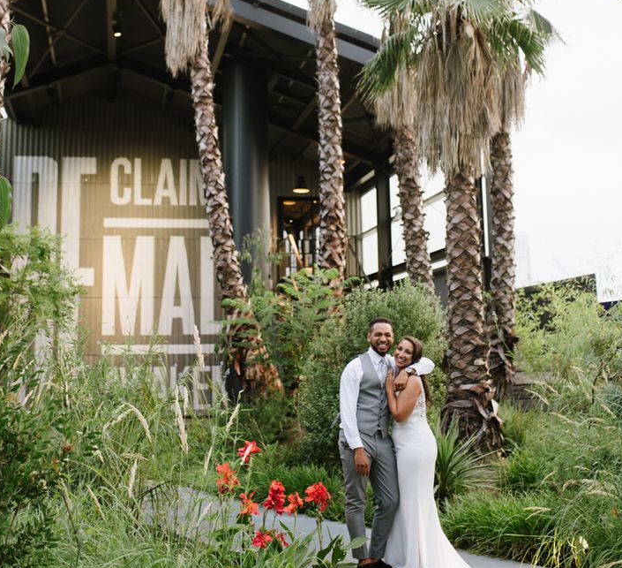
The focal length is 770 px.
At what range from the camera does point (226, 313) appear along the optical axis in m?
17.8

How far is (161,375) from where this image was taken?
6.06m

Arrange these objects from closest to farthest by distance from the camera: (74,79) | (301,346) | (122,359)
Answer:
1. (122,359)
2. (301,346)
3. (74,79)

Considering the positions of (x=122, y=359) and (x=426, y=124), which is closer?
(x=122, y=359)

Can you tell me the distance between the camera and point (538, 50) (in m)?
9.32

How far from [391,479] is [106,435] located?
1.99 m

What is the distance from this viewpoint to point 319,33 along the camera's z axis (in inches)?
511

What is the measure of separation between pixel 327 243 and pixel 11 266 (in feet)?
18.5

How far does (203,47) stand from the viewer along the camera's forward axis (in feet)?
42.3

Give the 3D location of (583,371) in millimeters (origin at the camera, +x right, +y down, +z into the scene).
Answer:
(2157, 691, 6132)

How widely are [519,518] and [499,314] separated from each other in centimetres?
697

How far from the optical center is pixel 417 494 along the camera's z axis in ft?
17.2

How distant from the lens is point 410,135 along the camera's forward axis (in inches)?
560

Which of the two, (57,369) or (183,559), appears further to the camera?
(57,369)

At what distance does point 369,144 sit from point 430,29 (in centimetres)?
1339

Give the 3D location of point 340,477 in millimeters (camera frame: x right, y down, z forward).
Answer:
(324, 2089, 8338)

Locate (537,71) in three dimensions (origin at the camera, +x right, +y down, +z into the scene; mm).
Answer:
(2697, -2529, 9216)

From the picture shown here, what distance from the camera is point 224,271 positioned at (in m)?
12.0

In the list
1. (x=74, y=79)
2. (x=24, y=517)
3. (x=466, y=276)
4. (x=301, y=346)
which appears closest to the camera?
(x=24, y=517)

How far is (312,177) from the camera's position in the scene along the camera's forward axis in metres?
24.0

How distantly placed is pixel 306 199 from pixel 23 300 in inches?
463

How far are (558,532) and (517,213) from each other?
14.2 meters

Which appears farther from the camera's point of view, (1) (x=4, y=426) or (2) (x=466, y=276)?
(2) (x=466, y=276)
